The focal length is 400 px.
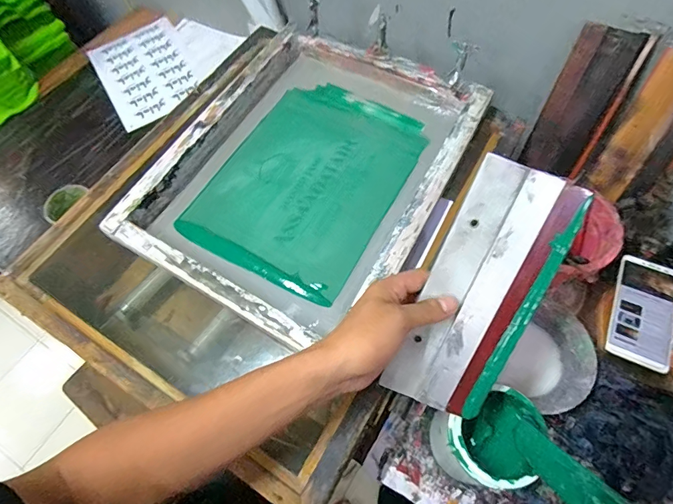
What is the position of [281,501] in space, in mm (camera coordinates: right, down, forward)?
(-55, 247, 395)

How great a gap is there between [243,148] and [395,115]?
0.774 feet

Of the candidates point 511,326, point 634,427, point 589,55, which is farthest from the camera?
point 589,55

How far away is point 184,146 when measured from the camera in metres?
0.551

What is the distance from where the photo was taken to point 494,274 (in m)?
0.359

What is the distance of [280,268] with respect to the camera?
505 millimetres

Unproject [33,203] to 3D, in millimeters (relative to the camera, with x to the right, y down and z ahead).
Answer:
(-582, -93, 768)

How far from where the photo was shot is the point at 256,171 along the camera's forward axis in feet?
1.860

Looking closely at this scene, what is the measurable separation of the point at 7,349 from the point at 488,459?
6.175 ft

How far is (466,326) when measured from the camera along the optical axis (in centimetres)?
37.3

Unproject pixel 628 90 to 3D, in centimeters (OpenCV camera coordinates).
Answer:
(41.0, -22.7, 55.6)

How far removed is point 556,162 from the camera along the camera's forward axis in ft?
2.049

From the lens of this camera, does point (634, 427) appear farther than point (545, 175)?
Yes

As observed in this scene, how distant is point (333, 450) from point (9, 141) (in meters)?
0.935

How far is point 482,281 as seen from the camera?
36.2 cm

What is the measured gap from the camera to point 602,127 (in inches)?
23.20

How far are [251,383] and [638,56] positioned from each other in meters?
0.636

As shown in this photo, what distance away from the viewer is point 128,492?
301 millimetres

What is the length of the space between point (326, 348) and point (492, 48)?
0.585 meters

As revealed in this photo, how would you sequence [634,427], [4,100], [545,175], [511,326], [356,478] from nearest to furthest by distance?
1. [545,175]
2. [511,326]
3. [634,427]
4. [4,100]
5. [356,478]

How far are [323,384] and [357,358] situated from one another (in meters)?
0.036

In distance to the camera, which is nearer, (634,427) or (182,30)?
(634,427)

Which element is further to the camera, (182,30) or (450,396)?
(182,30)
